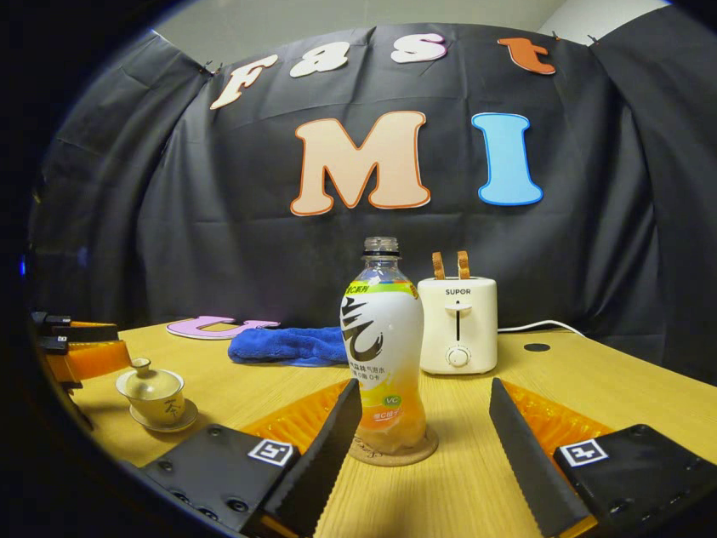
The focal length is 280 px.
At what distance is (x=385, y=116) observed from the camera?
0.671 m

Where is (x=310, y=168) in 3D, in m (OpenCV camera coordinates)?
(-0.152, -0.317, 0.729)

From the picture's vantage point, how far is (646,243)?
45.8 centimetres

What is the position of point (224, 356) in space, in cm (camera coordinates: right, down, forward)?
(-30.1, 20.5, 51.6)

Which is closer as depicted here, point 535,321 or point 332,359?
point 332,359

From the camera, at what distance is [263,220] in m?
0.824

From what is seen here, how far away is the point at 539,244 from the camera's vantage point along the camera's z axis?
1.913ft

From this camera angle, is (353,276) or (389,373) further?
(353,276)

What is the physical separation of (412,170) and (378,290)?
578 millimetres

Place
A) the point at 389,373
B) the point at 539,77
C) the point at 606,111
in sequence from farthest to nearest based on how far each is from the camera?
the point at 539,77, the point at 606,111, the point at 389,373

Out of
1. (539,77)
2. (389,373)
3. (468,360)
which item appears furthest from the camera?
(539,77)

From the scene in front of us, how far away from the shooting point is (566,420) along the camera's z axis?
0.245 feet

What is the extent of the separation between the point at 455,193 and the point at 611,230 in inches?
18.80

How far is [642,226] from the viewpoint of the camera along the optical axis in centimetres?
46.3

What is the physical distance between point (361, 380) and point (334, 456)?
0.114 m

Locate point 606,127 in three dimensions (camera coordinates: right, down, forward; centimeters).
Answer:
(72.9, -52.6, 47.1)

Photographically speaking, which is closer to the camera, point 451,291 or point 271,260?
point 451,291

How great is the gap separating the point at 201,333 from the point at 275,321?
0.869 ft

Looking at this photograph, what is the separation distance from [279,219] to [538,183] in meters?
0.758

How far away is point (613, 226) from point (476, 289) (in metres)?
0.557

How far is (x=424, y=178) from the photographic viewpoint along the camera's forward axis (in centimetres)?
66.7

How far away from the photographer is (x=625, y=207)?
480 mm

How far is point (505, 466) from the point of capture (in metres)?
0.155
